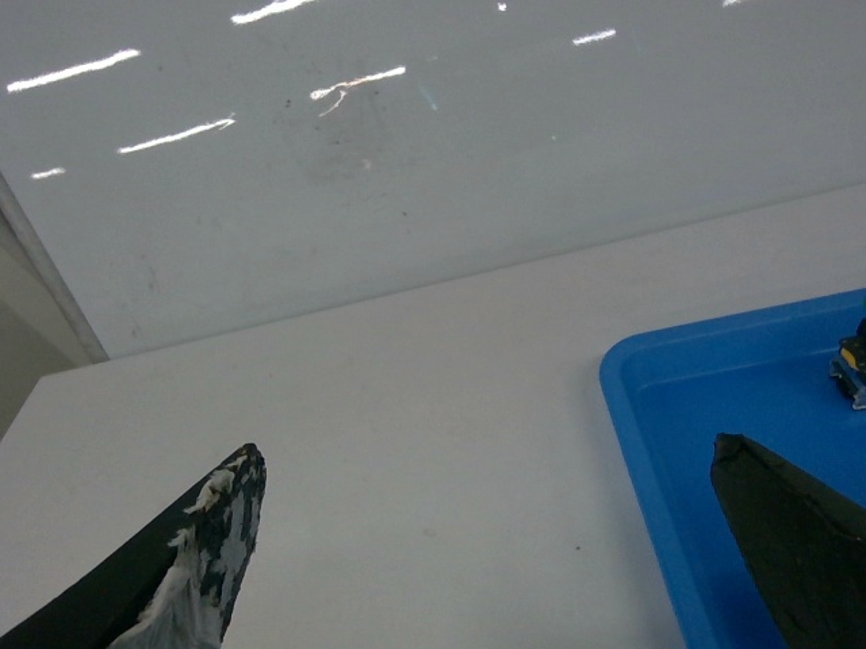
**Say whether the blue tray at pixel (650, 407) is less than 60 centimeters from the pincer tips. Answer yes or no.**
yes

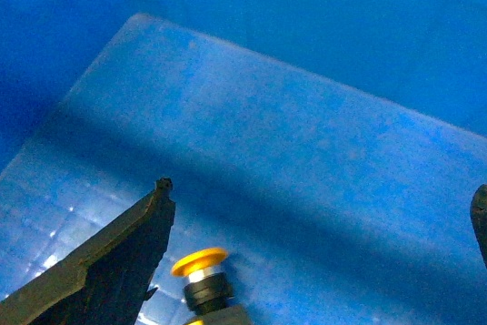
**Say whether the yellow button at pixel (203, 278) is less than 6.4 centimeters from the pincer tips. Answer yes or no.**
no

